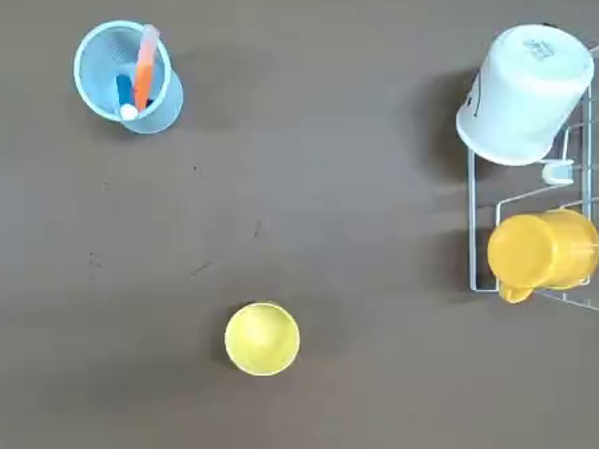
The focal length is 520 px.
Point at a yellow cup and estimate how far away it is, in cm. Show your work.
Pixel: (261, 338)
Edges: (223, 339), (300, 339)
Size in the image = 300 - 223 = 77 px
Real size ~ 8.5 cm
Distance = focal length * real size / size in the image = 520 * 8.5 / 77 = 57.4 cm
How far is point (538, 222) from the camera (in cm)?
44.7
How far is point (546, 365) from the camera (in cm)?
61.3
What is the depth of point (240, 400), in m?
0.623
